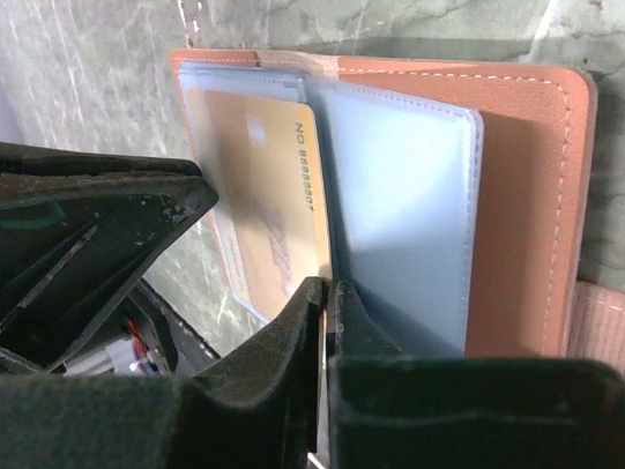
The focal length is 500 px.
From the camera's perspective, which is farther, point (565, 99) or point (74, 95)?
point (74, 95)

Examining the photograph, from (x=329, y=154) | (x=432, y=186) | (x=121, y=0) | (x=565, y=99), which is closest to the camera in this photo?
(x=565, y=99)

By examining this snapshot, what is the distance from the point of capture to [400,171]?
107 mm

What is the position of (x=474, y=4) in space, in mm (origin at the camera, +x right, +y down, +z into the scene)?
(30, -43, 90)

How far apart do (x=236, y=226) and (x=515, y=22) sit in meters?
0.127

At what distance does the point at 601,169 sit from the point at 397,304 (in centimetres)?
5.8

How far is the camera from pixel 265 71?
13.7cm

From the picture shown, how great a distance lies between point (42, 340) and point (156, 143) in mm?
118

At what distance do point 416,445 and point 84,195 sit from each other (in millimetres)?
145

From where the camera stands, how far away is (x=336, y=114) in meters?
0.120

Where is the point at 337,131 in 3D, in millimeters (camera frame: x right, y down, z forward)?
(6, -25, 122)

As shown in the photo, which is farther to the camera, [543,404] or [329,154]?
[329,154]

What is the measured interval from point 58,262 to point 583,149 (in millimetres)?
147

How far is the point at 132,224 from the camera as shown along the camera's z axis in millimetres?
166

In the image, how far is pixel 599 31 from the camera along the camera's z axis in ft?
0.245

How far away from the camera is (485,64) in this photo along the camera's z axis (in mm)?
87

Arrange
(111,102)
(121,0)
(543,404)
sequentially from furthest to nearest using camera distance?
(111,102) > (121,0) > (543,404)

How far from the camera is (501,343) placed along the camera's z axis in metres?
0.104

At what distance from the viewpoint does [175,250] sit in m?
0.302

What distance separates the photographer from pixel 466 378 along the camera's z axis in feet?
0.106

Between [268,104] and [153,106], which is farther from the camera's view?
[153,106]

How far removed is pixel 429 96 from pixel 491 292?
4.2 centimetres

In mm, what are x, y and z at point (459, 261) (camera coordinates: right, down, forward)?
(30, 5, 99)
